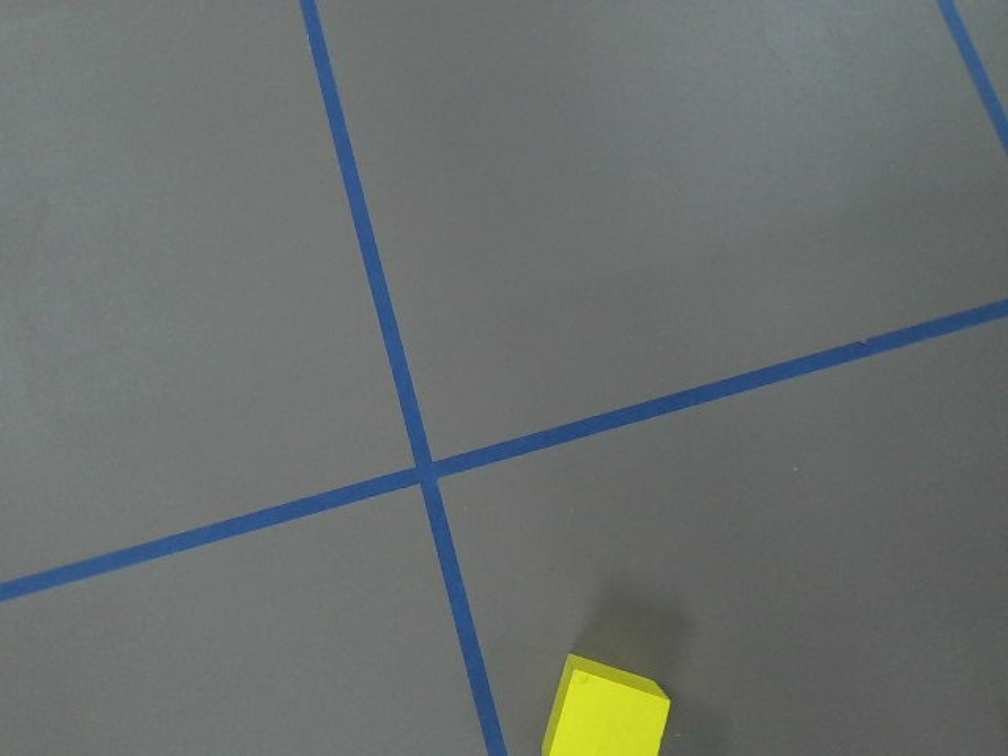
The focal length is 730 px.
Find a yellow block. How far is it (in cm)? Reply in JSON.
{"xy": [610, 712], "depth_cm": 36.0}
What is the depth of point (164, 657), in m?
0.409
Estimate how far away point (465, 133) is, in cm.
46.5
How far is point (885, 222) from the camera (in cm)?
44.7
